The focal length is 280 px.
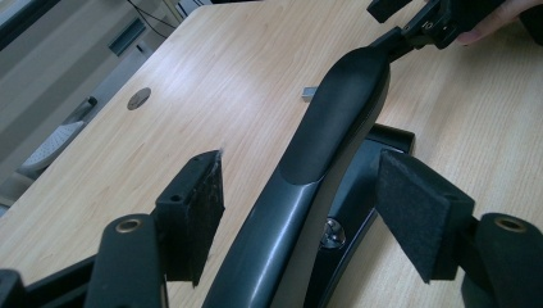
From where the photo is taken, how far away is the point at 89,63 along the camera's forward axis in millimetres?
1291

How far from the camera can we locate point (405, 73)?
0.883 ft

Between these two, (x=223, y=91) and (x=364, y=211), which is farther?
(x=223, y=91)

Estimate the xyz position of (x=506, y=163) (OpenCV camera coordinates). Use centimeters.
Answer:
(16.3, 0.7, 19.2)

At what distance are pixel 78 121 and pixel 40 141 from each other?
0.624 metres

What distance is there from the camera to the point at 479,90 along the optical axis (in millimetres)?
229

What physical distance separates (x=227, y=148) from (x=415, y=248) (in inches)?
9.97

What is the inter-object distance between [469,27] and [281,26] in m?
0.267

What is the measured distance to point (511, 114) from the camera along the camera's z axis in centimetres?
20.8

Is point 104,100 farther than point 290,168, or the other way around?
point 104,100

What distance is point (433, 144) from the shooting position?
22.0 centimetres

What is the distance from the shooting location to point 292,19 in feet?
1.323

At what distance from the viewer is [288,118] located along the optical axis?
29.9 cm

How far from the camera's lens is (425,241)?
0.075 meters

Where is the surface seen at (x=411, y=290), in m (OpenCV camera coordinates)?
(0.089, 0.087, 0.175)

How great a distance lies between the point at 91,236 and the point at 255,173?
0.713 ft

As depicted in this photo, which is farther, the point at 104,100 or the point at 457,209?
the point at 104,100
